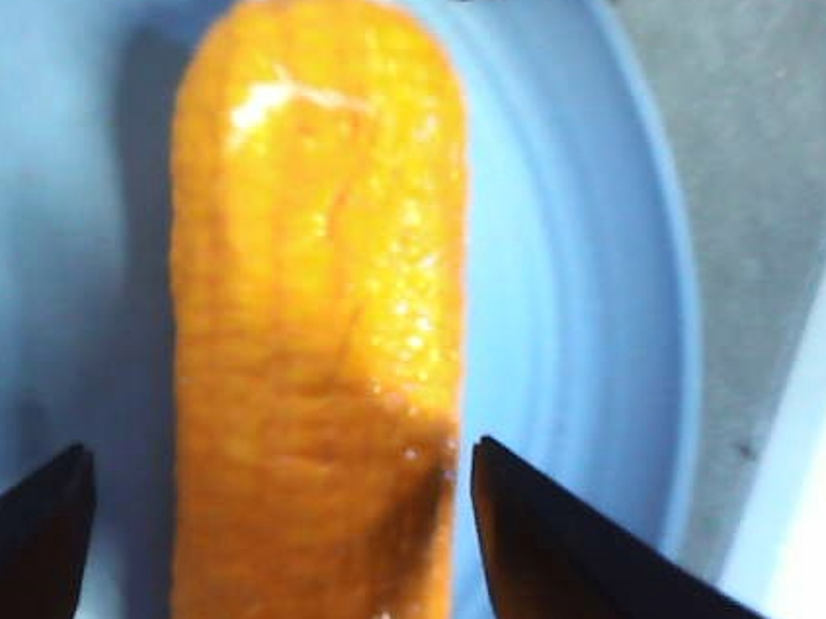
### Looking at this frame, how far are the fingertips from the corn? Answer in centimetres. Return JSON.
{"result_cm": 1.4}

